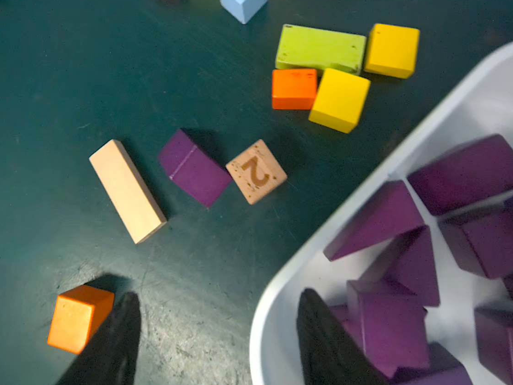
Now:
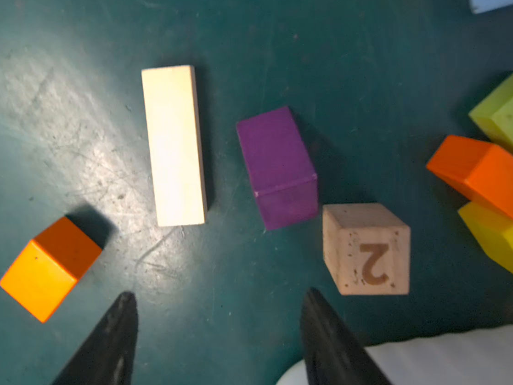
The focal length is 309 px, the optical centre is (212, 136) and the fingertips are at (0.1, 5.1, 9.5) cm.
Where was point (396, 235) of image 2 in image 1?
[257, 148]
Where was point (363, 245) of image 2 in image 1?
[243, 166]
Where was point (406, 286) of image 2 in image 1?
[282, 173]
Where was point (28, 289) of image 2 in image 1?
[66, 333]
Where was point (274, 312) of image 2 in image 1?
[246, 264]
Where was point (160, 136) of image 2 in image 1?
[113, 186]
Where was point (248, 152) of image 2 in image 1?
[165, 164]
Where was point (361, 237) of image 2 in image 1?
[239, 162]
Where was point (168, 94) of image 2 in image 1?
[108, 161]
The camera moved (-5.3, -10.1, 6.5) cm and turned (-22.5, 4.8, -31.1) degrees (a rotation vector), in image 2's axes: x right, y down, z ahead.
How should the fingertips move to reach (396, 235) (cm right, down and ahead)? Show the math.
Same point in image 1: (257, 148)
Lens distortion: small
With the camera's turn undone = (257, 148) rotated by (22.5, -4.8, 31.1) degrees = (254, 45)
Shift in y = 45 - 235 = -190 px
Pixels from centre = 45 - 136 = -91 px
Depth = (focal length * move down - pixels from centre * move ahead) / shift = (309 * (-10.1) - (-91) * 6.5) / (-190) = (-3120.9 - (-591.5)) / (-190) = -2529.4 / (-190) = 13.3 cm
Right of the camera: about 7.9 cm
Down from the camera: about 4.0 cm
From the fingertips = (right, down, depth) - fingertips = (7.9, 4.0, 13.3) - (0.1, 5.1, 9.5) = (7.8, -1.1, 3.8) cm
Would the fingertips close on that exact spot? no
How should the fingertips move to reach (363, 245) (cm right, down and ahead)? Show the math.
Same point in image 1: (243, 166)
Lens distortion: small
With the camera's turn undone = (243, 166) rotated by (22.5, -4.8, 31.1) degrees = (231, 53)
Shift in y = 53 - 245 = -192 px
Pixels from centre = 53 - 136 = -83 px
Depth = (focal length * move down - pixels from centre * move ahead) / shift = (309 * (-10.1) - (-83) * 6.5) / (-192) = (-3120.9 - (-539.5)) / (-192) = -2581.4 / (-192) = 13.4 cm
Right of the camera: about 6.5 cm
Down from the camera: about 4.4 cm
From the fingertips = (right, down, depth) - fingertips = (6.5, 4.4, 13.4) - (0.1, 5.1, 9.5) = (6.4, -0.7, 3.9) cm
Would the fingertips close on that exact spot? no
